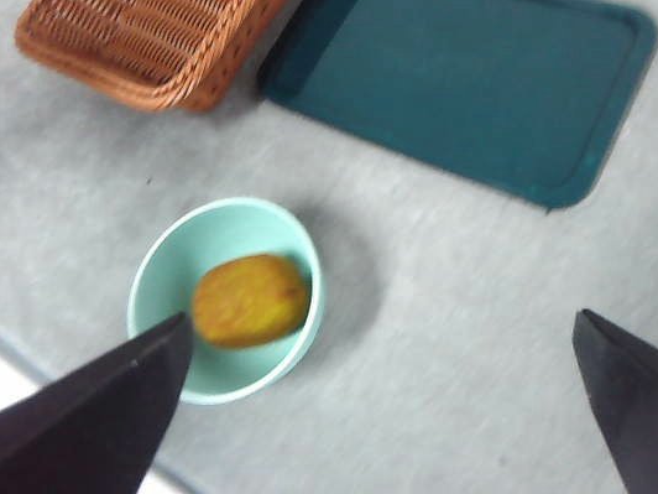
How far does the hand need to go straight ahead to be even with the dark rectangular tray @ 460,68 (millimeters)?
That'd be 311 millimeters.
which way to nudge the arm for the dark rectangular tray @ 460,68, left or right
Going by the photo, right.
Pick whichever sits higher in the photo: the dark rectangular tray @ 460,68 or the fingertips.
The dark rectangular tray @ 460,68 is higher in the photo.
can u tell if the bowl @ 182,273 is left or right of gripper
My answer: left.
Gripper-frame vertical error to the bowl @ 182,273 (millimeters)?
Shift 108 millimeters down.
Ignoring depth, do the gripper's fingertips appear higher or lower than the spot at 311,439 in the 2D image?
The gripper's fingertips are higher in the 2D image.
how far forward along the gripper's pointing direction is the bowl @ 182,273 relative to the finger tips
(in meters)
Something like 0.220 meters.
